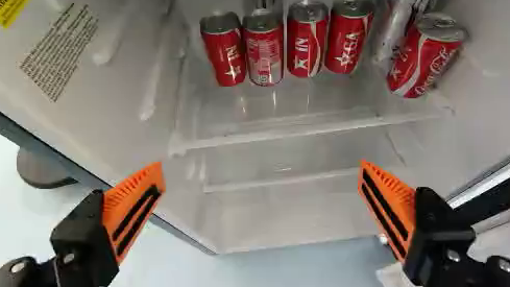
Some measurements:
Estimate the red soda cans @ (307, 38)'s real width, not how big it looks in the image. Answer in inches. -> 2.2 in
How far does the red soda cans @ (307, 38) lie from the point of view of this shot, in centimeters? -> 34.5 cm
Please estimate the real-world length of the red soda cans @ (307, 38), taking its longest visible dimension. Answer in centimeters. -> 11.0 cm
